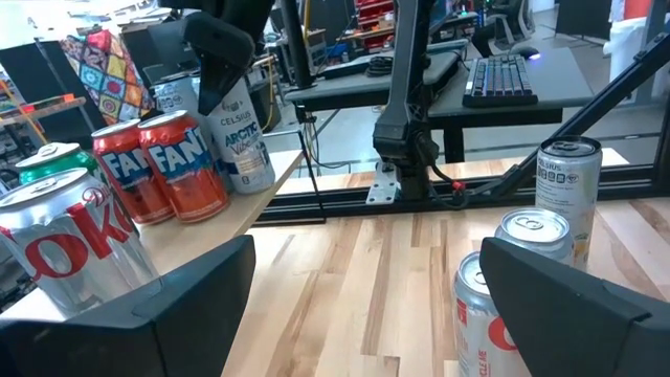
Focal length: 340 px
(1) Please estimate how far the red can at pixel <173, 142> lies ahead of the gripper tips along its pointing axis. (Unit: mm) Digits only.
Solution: 256
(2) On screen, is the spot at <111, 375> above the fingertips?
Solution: no
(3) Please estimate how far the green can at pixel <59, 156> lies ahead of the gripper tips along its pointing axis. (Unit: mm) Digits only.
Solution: 211
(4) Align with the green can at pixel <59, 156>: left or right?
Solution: left
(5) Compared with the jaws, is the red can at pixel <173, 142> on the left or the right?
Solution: left
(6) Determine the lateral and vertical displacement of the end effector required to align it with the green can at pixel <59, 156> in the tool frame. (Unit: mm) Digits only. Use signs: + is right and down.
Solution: [-274, 22]
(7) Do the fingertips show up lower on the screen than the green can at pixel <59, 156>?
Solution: yes
